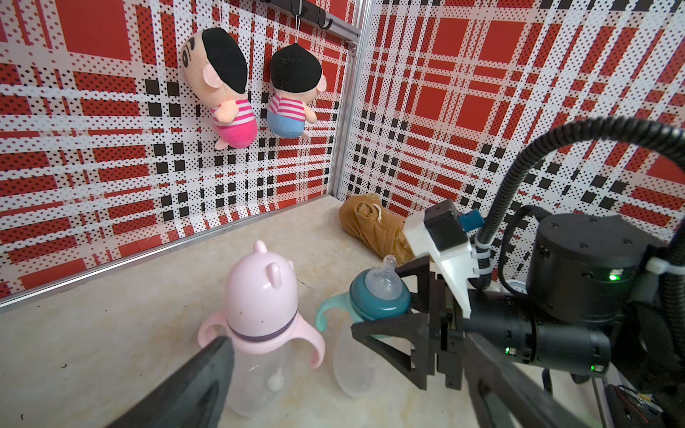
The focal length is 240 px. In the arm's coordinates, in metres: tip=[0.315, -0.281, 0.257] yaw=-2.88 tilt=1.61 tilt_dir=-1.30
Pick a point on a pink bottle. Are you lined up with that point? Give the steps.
Pink bottle: at (260, 318)
Spot straight below the gripper: below the image
Gap right in the image ≈ -0.059 m
Gap up in the image ≈ 0.086 m
Image right, in the arm's axes = (cos(yaw), sin(yaw)) = (cos(-2.88), sin(-2.88)) = (-0.966, -0.259)
Image up, in the arm's axes = (-sin(yaw), cos(yaw)) = (0.259, -0.966)
Move = gap right × image right + gap up × image up = -0.059 × (-0.966, -0.259) + 0.086 × (0.259, -0.966) = (0.079, -0.068) m
New position = tip + move = (0.315, -0.281) + (0.079, -0.068) = (0.394, -0.349) m
Length of the move = √(0.079² + (-0.068)²) = 0.104 m
Lined up (within 0.02 m)? 0.104 ≥ 0.02, so no
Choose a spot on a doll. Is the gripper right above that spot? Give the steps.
Doll: at (212, 61)
Spot straight below the gripper: below the image
Gap right in the image ≈ -0.216 m
Gap up in the image ≈ 0.345 m
Image right, in the arm's axes = (cos(yaw), sin(yaw)) = (cos(-2.88), sin(-2.88)) = (-0.966, -0.259)
Image up, in the arm's axes = (-sin(yaw), cos(yaw)) = (0.259, -0.966)
Move = gap right × image right + gap up × image up = -0.216 × (-0.966, -0.259) + 0.345 × (0.259, -0.966) = (0.298, -0.277) m
New position = tip + move = (0.315, -0.281) + (0.298, -0.277) = (0.613, -0.558) m
Length of the move = √(0.298² + (-0.277)²) = 0.407 m
Lined up (within 0.02 m)? 0.407 ≥ 0.02, so no
